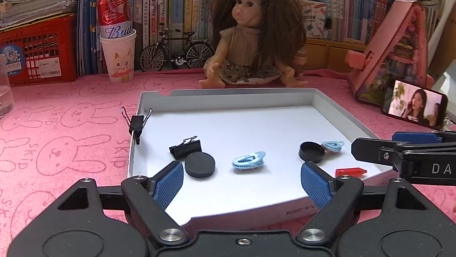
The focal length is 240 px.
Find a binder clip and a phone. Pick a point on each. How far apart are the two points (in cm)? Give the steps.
Binder clip: at (190, 145), depth ≈ 26.3 cm
Phone: at (407, 102), depth ≈ 42.3 cm
Difference in the image plane ≈ 40.7 cm
Depth difference = 42.3 − 26.3 = 16.0 cm
Total distance = √(difference in the image plane² + depth difference²) = √(40.7² + 16.0²) = 43.7 cm
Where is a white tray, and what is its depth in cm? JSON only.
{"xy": [233, 123], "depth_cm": 34.7}
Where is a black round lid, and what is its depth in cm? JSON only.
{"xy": [199, 164], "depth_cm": 24.6}
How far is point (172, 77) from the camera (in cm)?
49.1
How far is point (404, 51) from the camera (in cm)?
42.4
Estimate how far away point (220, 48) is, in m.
0.475
